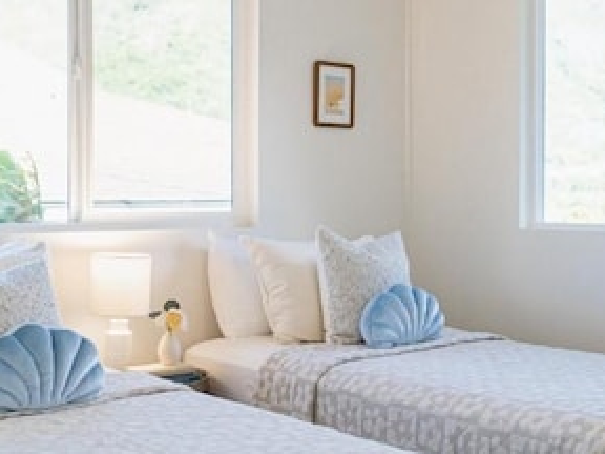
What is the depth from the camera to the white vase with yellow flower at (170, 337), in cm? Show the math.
Opposite edges: (164, 301), (177, 366)
Physical span across the view ≈ 25.2 cm
Apparent span = sqrt((177 - 164)^2 + (366 - 301)^2) = 66 px
Focal length ≈ 940 px
Depth = focal length * physical span / apparent span = 940 * 25.2 / 66 = 358.9 cm
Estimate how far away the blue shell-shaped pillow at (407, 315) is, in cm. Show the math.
Opposite edges: (359, 321), (445, 321)
Physical span across the view ≈ 31.7 cm
Apparent span = 445 - 359 = 86 px
Depth = focal length * physical span / apparent span = 940 * 31.7 / 86 = 346.5 cm
